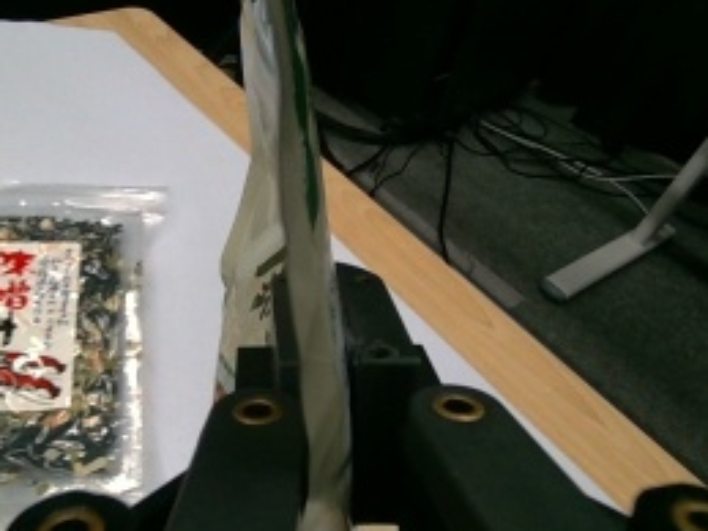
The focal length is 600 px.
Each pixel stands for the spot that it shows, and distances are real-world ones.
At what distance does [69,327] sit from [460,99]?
62.50 inches

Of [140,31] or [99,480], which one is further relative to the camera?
[140,31]

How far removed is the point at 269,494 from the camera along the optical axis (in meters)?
0.057

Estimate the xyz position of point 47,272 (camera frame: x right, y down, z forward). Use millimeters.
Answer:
(-184, 4, 336)

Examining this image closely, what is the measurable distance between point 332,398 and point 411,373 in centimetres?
1.1

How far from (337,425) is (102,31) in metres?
0.613

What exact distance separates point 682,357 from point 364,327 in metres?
1.544

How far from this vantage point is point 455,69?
1.618m

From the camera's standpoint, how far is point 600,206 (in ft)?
5.897

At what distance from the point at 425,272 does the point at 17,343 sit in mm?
285

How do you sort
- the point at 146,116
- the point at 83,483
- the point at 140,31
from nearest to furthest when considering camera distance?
1. the point at 83,483
2. the point at 146,116
3. the point at 140,31

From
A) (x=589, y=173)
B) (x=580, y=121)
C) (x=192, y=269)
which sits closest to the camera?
(x=192, y=269)

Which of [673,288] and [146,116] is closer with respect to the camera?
[146,116]

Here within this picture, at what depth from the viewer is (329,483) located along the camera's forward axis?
0.078 metres

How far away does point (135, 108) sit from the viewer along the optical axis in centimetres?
49.6

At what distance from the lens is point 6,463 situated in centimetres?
25.6

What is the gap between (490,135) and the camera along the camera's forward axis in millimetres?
1944

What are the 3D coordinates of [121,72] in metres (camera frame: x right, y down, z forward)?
(-0.216, -0.180, 0.530)

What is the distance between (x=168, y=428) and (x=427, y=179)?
147.4 centimetres

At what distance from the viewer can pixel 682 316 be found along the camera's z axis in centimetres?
153.8

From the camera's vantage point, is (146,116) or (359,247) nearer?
(359,247)

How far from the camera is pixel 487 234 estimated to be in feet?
5.225

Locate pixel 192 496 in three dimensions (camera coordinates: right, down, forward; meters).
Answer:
(-0.016, 0.022, 0.055)
